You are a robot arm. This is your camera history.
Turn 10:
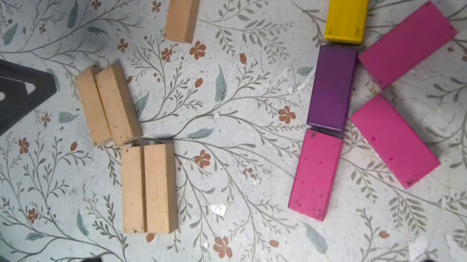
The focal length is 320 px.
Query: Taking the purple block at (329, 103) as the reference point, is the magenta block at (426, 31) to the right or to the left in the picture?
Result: Right
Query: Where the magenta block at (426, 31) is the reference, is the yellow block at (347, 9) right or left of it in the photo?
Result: Left
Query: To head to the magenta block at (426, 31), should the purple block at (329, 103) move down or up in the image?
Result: Up
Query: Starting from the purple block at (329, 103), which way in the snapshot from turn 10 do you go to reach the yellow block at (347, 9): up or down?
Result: Up
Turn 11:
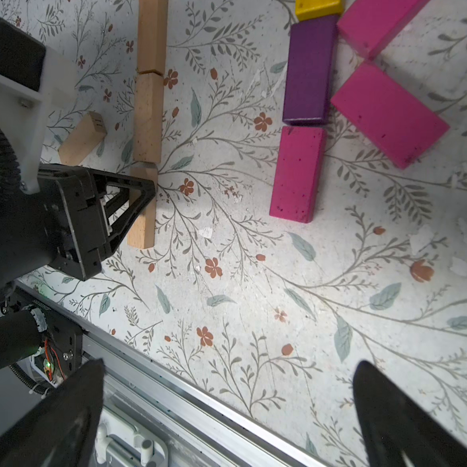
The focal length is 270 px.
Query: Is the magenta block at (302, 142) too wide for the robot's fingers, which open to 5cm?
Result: No
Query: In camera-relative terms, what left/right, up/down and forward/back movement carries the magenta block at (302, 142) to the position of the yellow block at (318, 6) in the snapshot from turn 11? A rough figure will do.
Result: Right by 1cm, up by 8cm and back by 1cm
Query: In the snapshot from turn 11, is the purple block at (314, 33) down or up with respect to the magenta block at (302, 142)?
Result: Up
